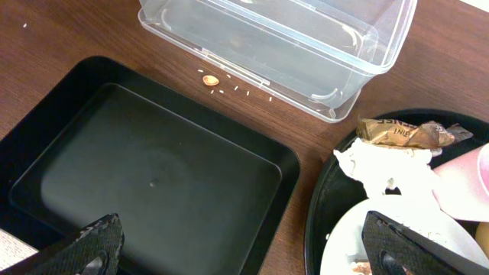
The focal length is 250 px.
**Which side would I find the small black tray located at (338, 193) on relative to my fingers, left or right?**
right

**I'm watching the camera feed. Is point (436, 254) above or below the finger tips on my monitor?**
below

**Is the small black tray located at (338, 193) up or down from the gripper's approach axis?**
down

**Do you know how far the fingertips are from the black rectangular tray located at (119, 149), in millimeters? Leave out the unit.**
235

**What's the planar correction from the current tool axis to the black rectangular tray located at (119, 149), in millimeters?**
left 143, down 63

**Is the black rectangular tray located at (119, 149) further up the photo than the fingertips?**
yes

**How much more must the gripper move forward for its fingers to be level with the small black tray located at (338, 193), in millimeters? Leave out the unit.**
155

